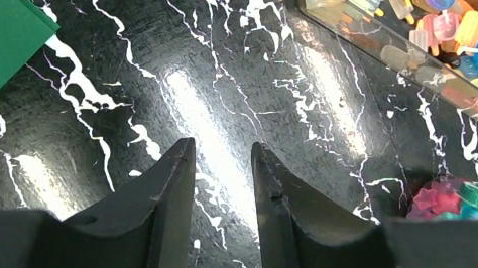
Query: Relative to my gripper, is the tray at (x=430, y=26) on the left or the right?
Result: For the tray at (x=430, y=26), it's right.
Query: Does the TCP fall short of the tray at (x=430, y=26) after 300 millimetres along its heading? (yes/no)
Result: No.
